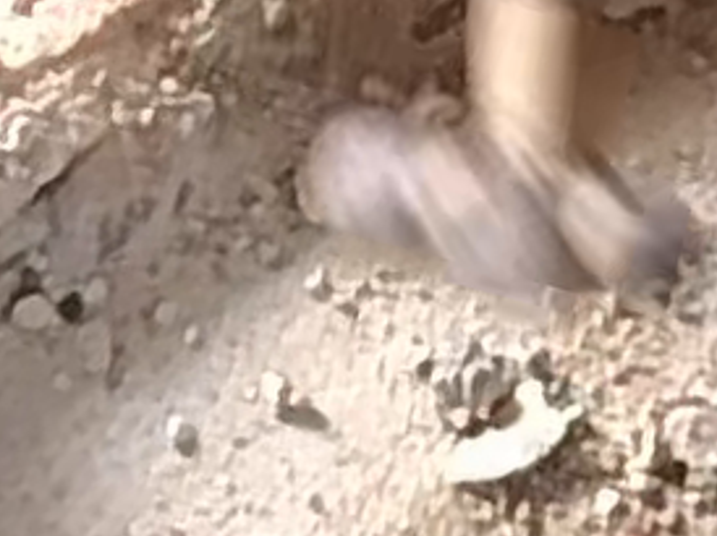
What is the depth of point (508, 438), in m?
0.567
